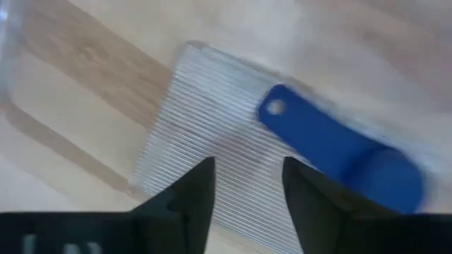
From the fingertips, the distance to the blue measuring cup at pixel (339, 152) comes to 8.2 cm.
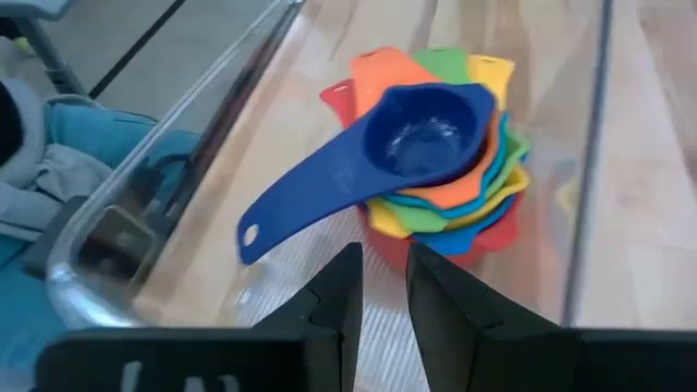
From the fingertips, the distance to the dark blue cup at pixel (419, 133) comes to 7.3 cm.
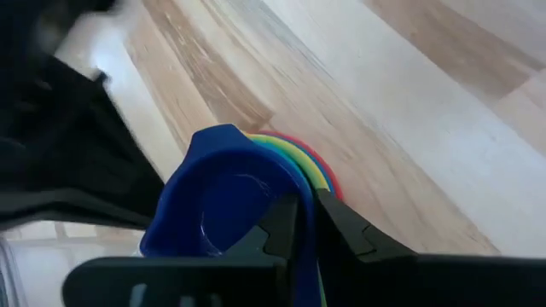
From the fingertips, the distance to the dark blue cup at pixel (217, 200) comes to 3.5 cm.
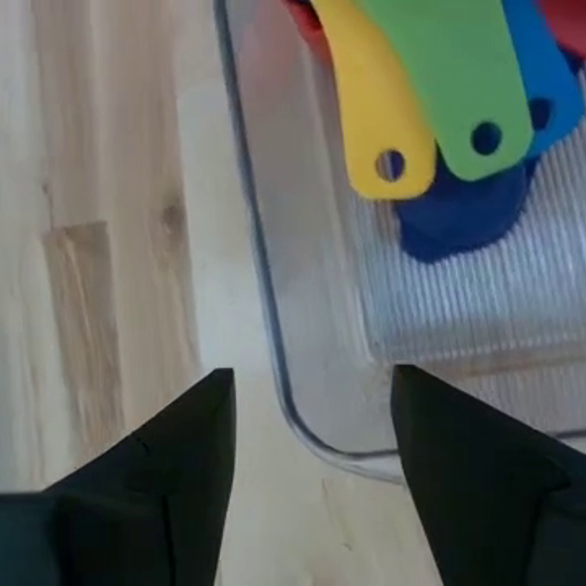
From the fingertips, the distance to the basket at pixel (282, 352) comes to 13.5 cm.
